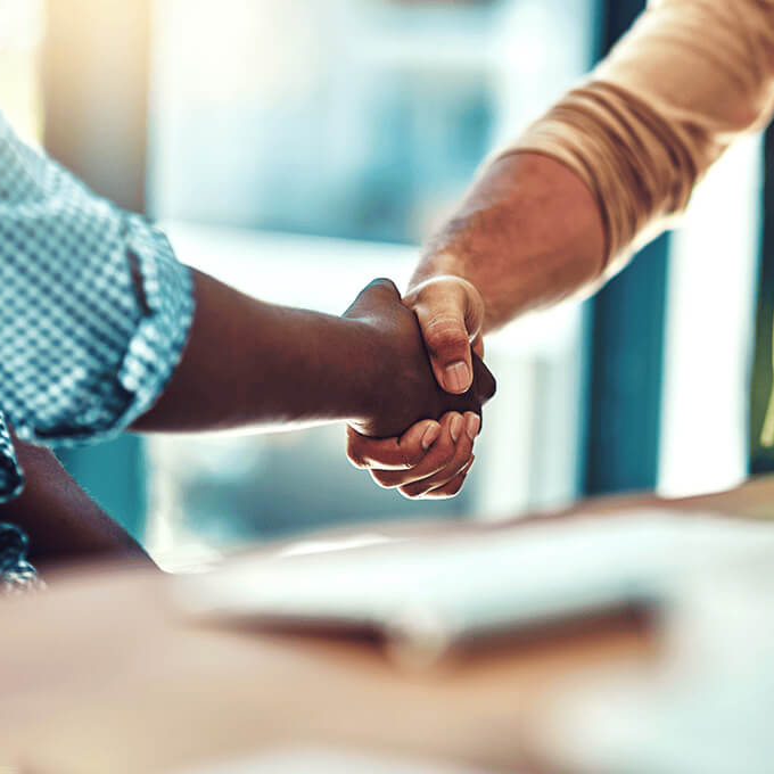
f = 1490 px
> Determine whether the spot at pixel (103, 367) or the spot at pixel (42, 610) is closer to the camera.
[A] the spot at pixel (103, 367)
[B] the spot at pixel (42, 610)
A
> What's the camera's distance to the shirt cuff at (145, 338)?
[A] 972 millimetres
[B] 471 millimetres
A
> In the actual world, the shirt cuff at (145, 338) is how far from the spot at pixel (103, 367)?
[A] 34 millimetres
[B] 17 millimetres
A
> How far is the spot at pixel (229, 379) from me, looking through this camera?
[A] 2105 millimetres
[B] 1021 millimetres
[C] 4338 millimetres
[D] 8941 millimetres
B
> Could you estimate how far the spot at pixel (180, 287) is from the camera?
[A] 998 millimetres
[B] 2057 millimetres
A
